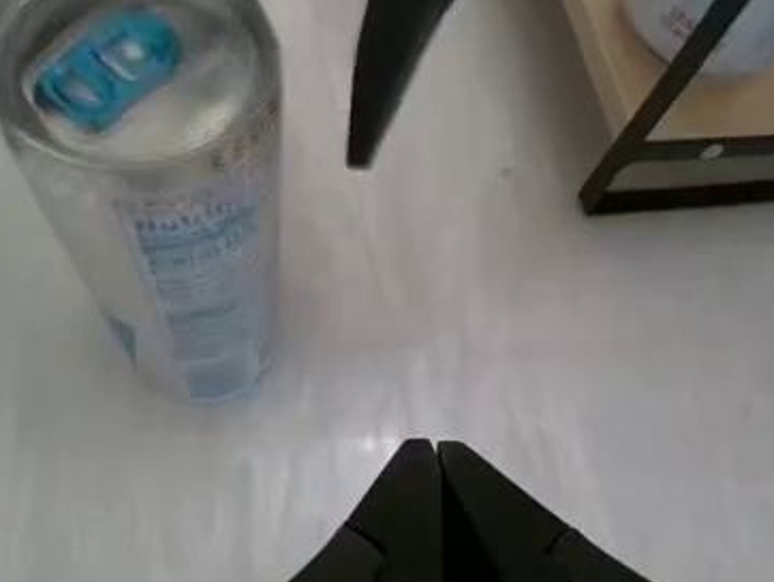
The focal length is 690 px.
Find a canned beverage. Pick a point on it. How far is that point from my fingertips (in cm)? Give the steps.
Where the fingertips would meet: at (436, 469), depth ≈ 10.9 cm
Canned beverage: at (127, 48), depth ≈ 12.5 cm
Ahead = object depth - fingertip depth = 12.5 - 10.9 = 1.6 cm
Right of the fingertips ≈ -5.5 cm
Down from the fingertips ≈ -7.3 cm
Total distance = sqrt(ahead^2 + right^2 + down^2) = sqrt(1.6^2 + (-5.5)^2 + (-7.3)^2) = 9.3 cm
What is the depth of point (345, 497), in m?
0.233
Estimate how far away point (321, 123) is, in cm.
29.2
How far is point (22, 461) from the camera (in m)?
0.222
